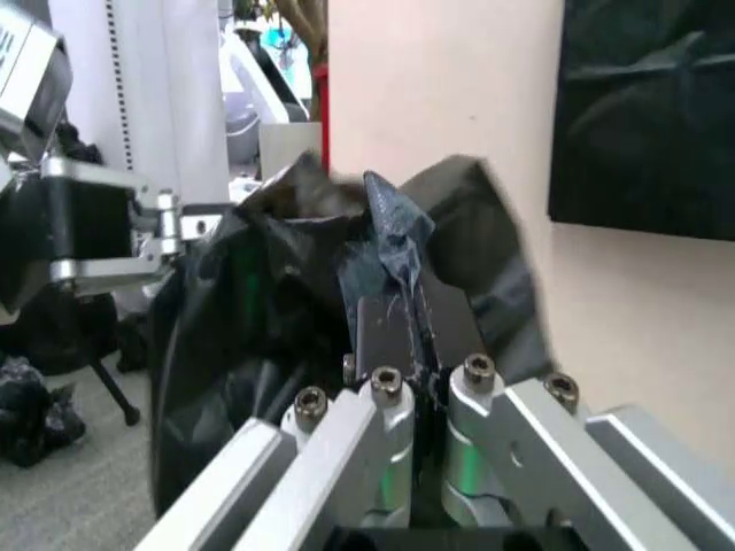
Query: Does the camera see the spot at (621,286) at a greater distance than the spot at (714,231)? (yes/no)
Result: yes
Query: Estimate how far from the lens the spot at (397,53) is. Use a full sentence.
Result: The distance from the camera to the spot at (397,53) is 57.4 cm.
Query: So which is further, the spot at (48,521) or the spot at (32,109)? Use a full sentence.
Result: Of the spot at (48,521) and the spot at (32,109), the one sitting further away is the spot at (48,521).
